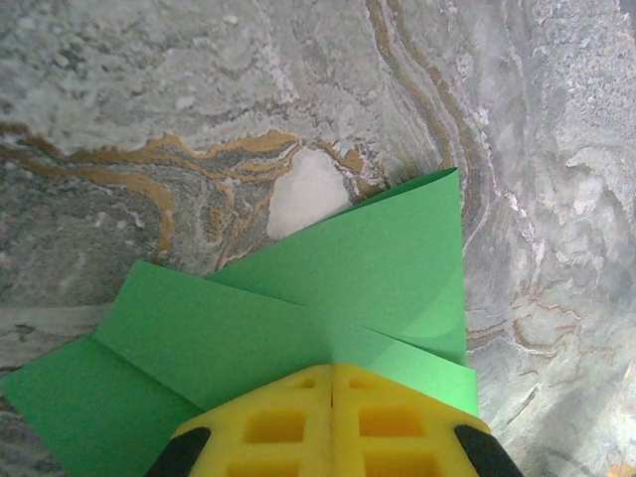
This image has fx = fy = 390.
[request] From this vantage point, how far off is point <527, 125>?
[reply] 0.118 metres.
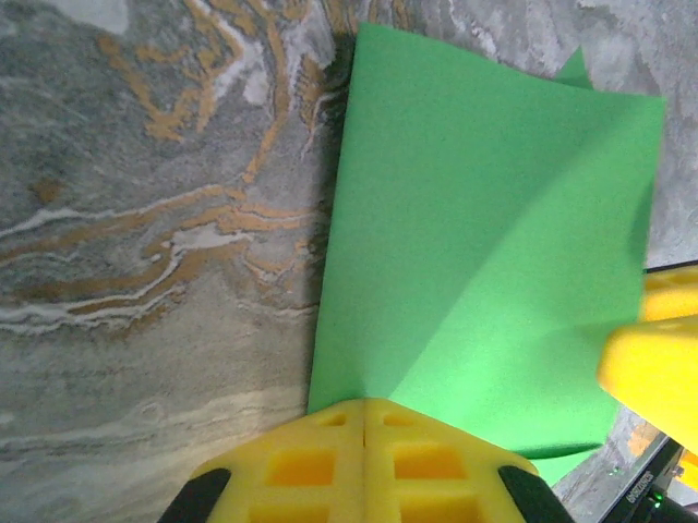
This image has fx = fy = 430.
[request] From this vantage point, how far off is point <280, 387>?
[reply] 0.078 metres.
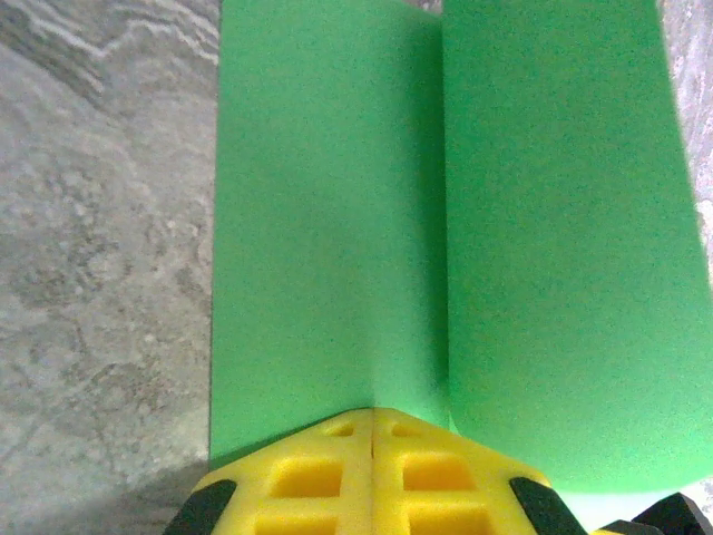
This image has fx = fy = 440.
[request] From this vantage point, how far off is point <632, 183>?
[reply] 0.057 metres.
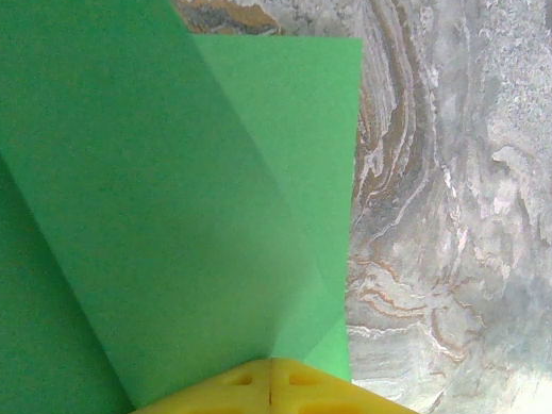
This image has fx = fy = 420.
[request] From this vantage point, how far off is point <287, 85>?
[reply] 0.078 metres.
